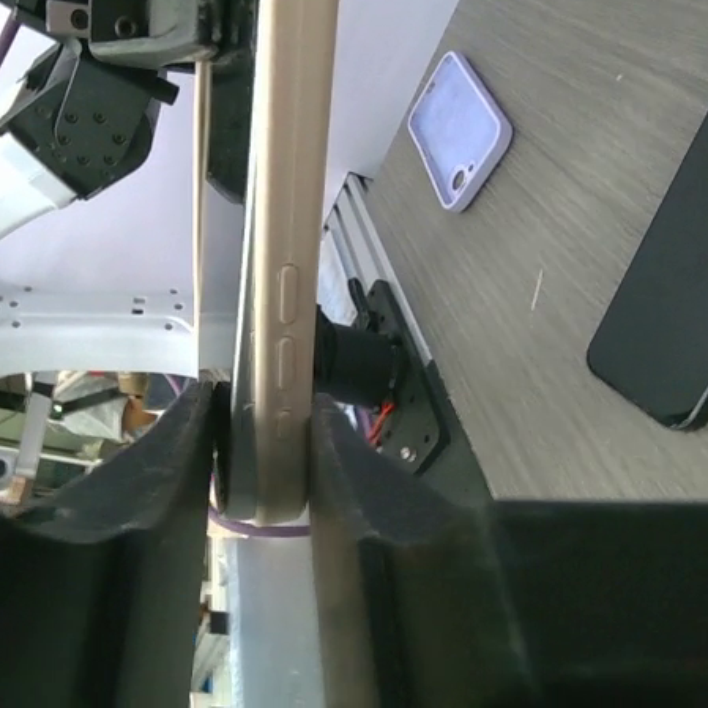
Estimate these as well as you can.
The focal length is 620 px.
Should you shift left or right to be lined up with the black phone? Answer: right
Left or right of the gripper: the lilac soft-plastic phone case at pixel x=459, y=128? Answer: right
how much further does the gripper need to advance to be level with the lilac soft-plastic phone case Answer: about 0.360 m
if the hand moves 0.05 m straight ahead, does it still fall short of the black phone
(yes/no) Answer: yes
